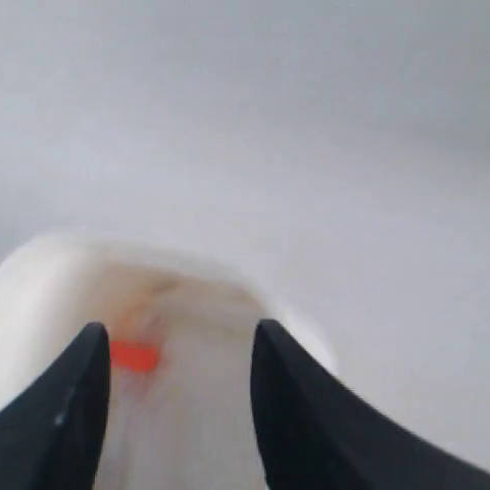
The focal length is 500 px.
Input: From the wrist camera, does the orange cap show up left or right of the gripper?
Output: left
Input: Distance the end effector must still advance to draw level with the orange cap (mm)? Number only.
Output: 198
